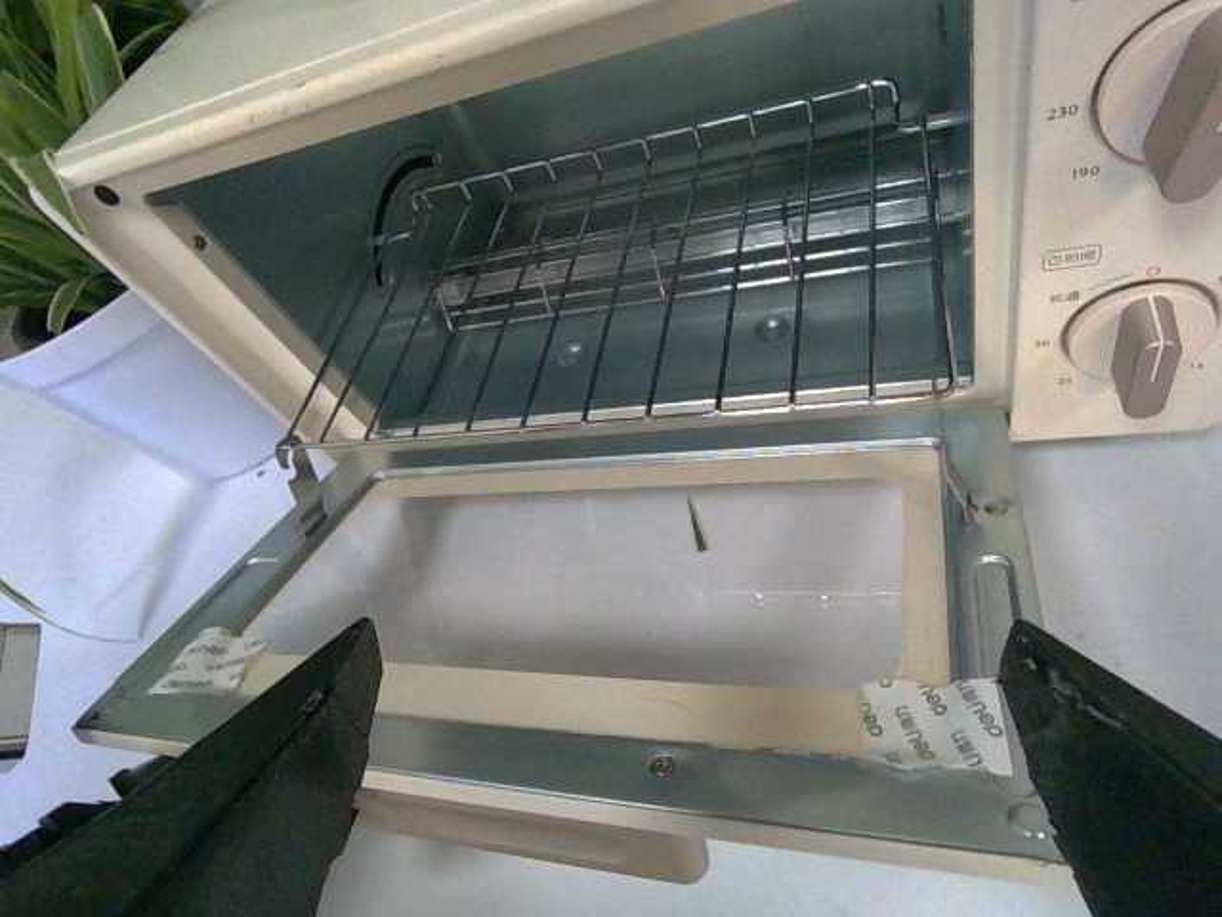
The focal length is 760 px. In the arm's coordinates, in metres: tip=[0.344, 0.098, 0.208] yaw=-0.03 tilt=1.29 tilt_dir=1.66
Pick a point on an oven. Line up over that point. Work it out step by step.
Oven: at (680, 447)
Going straight down, the gripper lands at: (799, 824)
Offset right in the picture: about -0.030 m
Offset up in the picture: about 0.152 m
Picture right, in the arm's axes = (cos(yaw), sin(yaw)) = (cos(-0.03), sin(-0.03)) = (1.000, -0.030)
Picture up, in the arm's axes = (-sin(yaw), cos(yaw)) = (0.030, 1.000)
Move = offset right * picture right + offset up * picture up = -0.030 * (1.000, -0.030) + 0.152 * (0.030, 1.000) = (-0.025, 0.153) m
New position = tip + move = (0.344, 0.098) + (-0.025, 0.153) = (0.319, 0.251) m
Length of the move = sqrt((-0.025)^2 + 0.153^2) = 0.155 m
Lined up to begin with (within 0.02 m)? 0.155 >= 0.02, so no
